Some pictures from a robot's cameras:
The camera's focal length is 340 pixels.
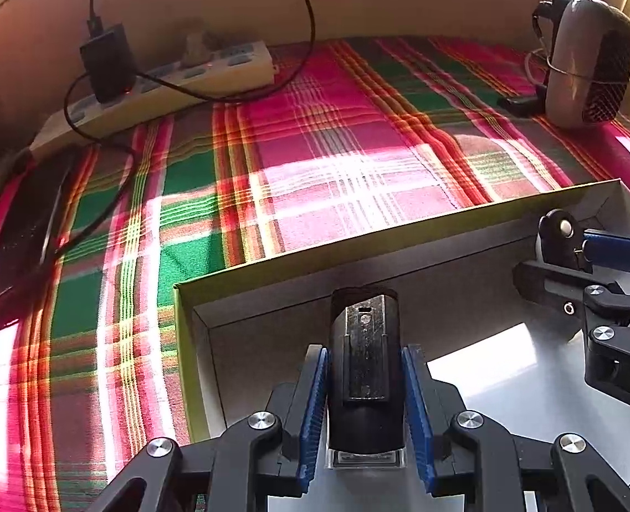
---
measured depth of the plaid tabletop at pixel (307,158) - 21.1 cm.
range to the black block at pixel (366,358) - 11.0 cm.
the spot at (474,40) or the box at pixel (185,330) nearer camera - The box at pixel (185,330).
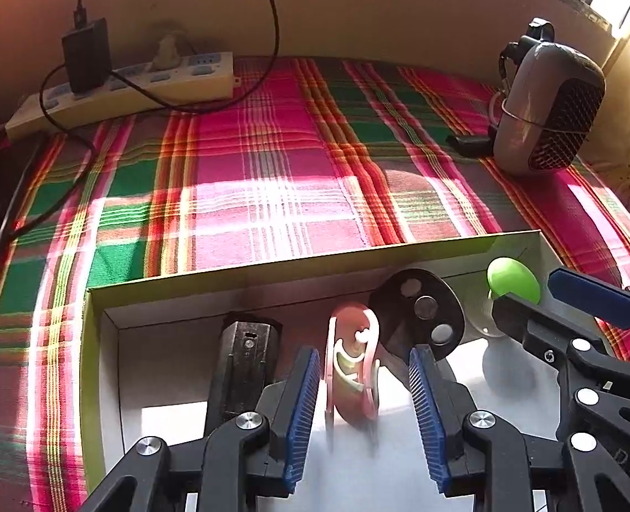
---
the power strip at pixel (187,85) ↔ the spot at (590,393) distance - 34.4 cm.
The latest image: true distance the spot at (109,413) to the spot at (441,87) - 46.6 cm.
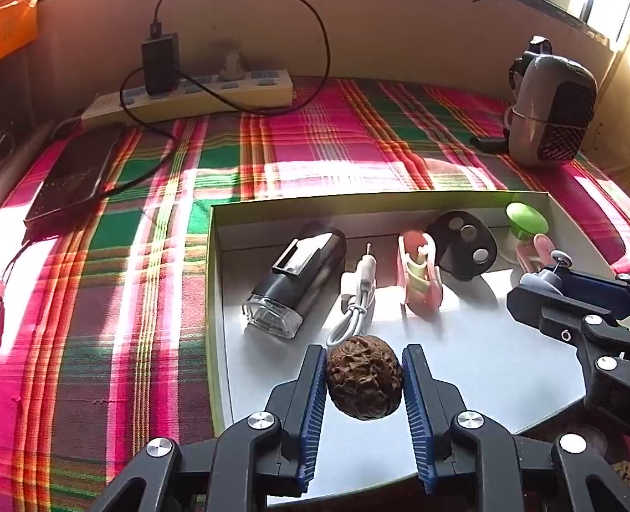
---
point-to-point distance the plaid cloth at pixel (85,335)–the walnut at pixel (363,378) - 15.8 cm.
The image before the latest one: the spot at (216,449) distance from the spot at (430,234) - 18.3 cm.
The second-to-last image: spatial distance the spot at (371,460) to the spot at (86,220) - 21.8 cm.
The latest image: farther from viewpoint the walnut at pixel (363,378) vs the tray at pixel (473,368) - The tray.
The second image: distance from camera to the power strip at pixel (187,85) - 27.1 cm.
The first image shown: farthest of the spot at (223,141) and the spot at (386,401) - The spot at (223,141).
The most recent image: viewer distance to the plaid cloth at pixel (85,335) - 15.9 cm.
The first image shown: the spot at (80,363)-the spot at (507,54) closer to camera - The spot at (80,363).
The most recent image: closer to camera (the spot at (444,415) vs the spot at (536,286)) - The spot at (444,415).
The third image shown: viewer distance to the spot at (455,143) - 34.0 cm.
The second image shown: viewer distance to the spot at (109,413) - 11.3 cm.
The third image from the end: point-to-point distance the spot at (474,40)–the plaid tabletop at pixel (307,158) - 38.4 cm.
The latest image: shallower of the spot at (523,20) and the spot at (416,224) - The spot at (416,224).
